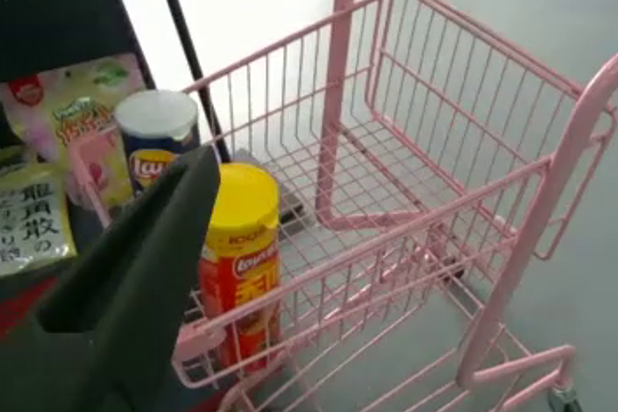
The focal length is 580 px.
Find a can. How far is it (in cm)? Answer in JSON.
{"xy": [154, 113], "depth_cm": 49.4}
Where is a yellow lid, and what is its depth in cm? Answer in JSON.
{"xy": [244, 204], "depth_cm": 40.9}
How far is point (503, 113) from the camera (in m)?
1.698
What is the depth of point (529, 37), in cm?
208.2
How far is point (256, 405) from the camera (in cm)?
107.7
